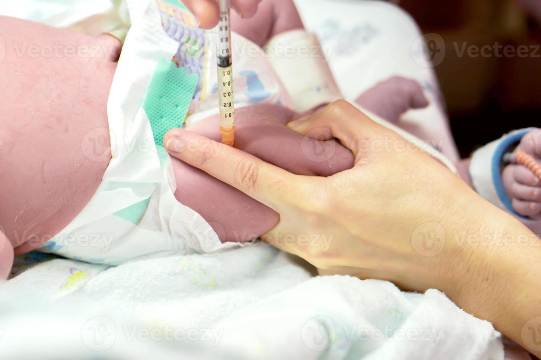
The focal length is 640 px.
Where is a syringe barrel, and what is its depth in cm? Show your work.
Pixel: (226, 97)
Edge pixels: (225, 67), (227, 129)
Apparent size = √((227 − 225)² + (129 − 67)²) = 62 px
Actual size ≈ 3.2 cm
Depth = focal length × actual size / apparent size = 640 × 3.2 / 62 = 33.0 cm
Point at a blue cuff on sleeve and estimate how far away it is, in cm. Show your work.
Pixel: (498, 166)
Edge pixels: (501, 202), (508, 135)
Apparent size = √((508 − 501)² + (202 − 135)²) = 67 px
Actual size ≈ 4.3 cm
Depth = focal length × actual size / apparent size = 640 × 4.3 / 67 = 41.1 cm
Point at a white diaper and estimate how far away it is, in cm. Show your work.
Pixel: (135, 150)
Edge pixels: (123, 261), (186, 12)
Apparent size = √((186 − 123)² + (261 − 12)²) = 257 px
Actual size ≈ 14.1 cm
Depth = focal length × actual size / apparent size = 640 × 14.1 / 257 = 35.1 cm
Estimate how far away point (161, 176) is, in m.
0.337
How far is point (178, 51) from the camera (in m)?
0.370
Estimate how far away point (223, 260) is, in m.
0.355
